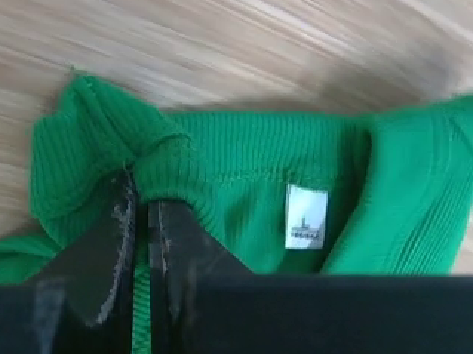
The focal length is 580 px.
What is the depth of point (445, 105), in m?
0.18
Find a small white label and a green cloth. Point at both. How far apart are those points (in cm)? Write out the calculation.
Small white label: at (304, 221), depth ≈ 17.3 cm
Green cloth: at (401, 174), depth ≈ 17.1 cm
Difference in the image plane ≈ 3.2 cm
Depth difference = 17.3 − 17.1 = 0.2 cm
Straight-line distance = √(difference in the image plane² + depth difference²) = √(3.2² + 0.2²) = 3.2 cm
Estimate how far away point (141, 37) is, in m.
0.15
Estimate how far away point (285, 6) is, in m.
0.16
